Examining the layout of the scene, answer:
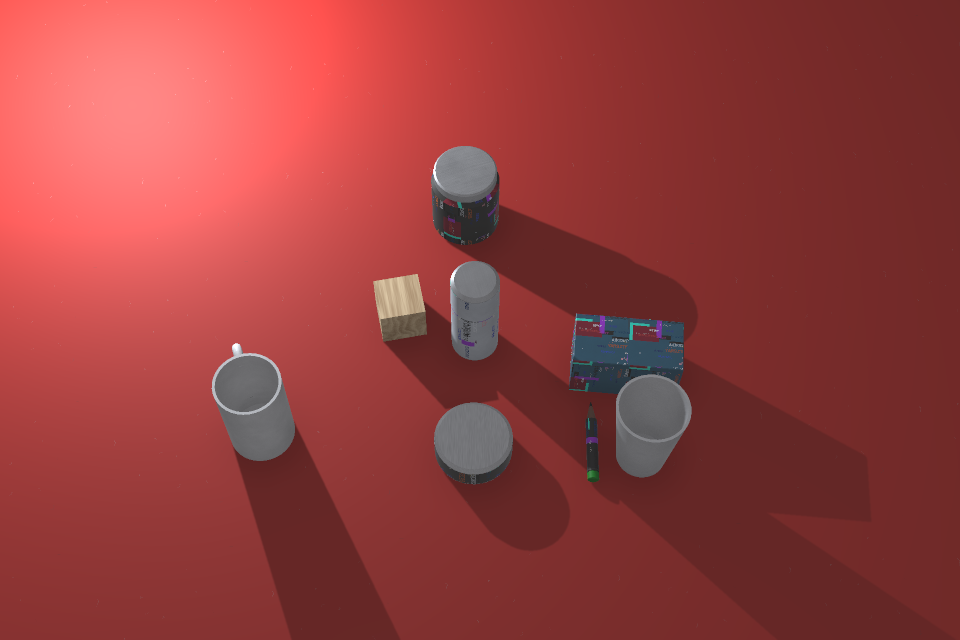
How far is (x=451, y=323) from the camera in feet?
4.559

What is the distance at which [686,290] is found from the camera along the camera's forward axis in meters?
1.472

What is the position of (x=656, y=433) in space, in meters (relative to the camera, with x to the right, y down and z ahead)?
(0.193, 0.124, 1.360)

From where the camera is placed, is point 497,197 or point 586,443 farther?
point 497,197

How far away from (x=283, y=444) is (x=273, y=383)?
6.9cm

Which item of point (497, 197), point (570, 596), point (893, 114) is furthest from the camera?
point (893, 114)

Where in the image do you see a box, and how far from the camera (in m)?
(623, 351), 1.350 m

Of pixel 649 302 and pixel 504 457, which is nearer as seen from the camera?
pixel 504 457

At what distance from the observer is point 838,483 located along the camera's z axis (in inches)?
53.06

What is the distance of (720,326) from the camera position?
1.447 metres

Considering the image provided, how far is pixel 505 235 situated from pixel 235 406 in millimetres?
388

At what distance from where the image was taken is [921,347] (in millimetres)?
1434

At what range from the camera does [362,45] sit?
5.460 feet

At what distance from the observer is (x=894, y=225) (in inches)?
59.87

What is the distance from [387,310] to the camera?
139.5 cm

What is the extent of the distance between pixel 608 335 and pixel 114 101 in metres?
0.729

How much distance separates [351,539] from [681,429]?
1.196 ft

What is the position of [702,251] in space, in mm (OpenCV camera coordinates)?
(268, -83, 1500)

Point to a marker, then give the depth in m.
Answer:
[592,446], 1.354 m
